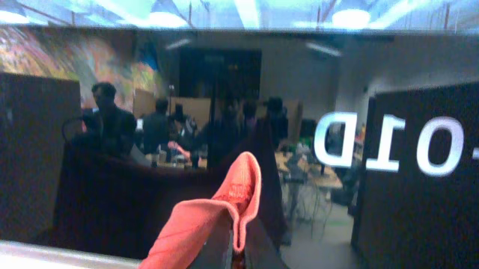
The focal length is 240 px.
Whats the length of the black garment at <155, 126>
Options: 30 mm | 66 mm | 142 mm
66 mm

